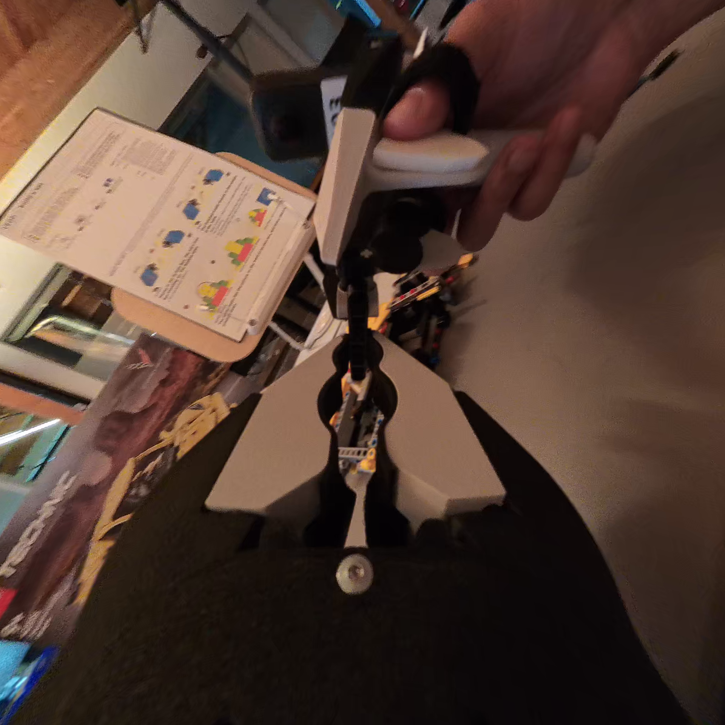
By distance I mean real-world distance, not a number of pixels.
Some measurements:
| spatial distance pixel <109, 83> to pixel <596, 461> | 4.976 m |
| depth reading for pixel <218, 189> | 0.526 m |
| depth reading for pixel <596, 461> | 0.142 m |
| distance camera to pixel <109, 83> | 3.128 m |
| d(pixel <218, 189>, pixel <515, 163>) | 0.545 m |
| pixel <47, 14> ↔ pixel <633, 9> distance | 4.951 m |
